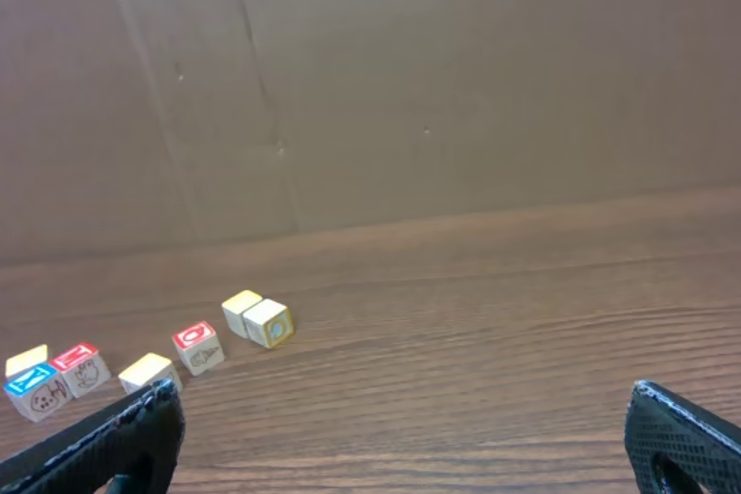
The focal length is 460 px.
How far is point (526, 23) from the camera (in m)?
0.532
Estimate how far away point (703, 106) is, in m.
0.570
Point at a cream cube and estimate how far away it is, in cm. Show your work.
Position in the image: (152, 368)
Edges: (119, 374), (176, 370)
Span in the image = √((176 - 119)² + (374 - 370)²) = 57 px
True span ≈ 4.3 cm
Distance = focal length × true span / span in the image = 460 × 4.3 / 57 = 34.7 cm
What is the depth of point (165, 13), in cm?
53.3
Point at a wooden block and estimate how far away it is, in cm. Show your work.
Position in the image: (80, 364)
Edges: (70, 350), (94, 386)
Span in the image = √((94 - 70)² + (386 - 350)²) = 43 px
True span ≈ 3.8 cm
Distance = focal length × true span / span in the image = 460 × 3.8 / 43 = 40.7 cm
